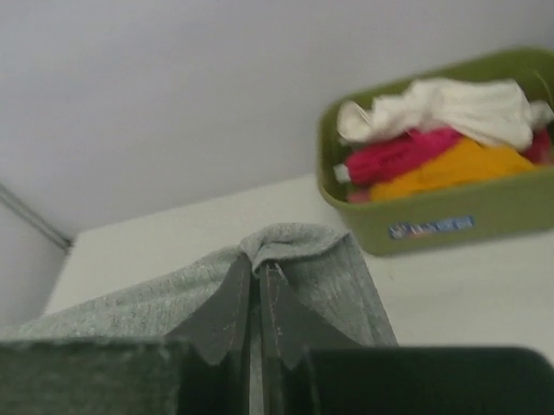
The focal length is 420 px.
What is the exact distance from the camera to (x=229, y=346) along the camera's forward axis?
0.237 ft

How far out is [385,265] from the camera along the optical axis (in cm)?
72.9

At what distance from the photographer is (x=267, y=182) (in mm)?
986

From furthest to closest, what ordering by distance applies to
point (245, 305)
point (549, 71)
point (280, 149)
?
point (280, 149) → point (549, 71) → point (245, 305)

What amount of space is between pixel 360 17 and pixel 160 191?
60.3 cm

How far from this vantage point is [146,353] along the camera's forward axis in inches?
1.29

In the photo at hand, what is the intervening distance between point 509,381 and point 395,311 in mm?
661

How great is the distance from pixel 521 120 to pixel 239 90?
1.578 ft

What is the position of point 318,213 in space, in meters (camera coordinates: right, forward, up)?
(0.084, 0.869, -0.012)

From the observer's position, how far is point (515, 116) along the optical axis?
0.690 metres

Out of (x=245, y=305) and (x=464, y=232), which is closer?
(x=245, y=305)

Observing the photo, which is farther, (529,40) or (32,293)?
(32,293)

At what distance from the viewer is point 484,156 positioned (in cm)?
66.8

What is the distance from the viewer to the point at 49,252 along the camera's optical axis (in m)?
1.148

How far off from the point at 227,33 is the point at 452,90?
15.60 inches

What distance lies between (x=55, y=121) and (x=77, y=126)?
4.6cm

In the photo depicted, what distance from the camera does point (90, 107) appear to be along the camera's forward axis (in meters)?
0.833

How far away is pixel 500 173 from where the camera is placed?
2.117 ft

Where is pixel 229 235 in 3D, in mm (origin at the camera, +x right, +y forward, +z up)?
(-106, 916, -60)

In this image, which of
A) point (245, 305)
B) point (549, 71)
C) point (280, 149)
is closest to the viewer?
point (245, 305)

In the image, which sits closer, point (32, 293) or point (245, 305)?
point (245, 305)

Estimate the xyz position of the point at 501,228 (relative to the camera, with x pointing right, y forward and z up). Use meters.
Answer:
(0.351, 0.669, -0.033)

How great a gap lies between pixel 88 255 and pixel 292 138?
0.599m
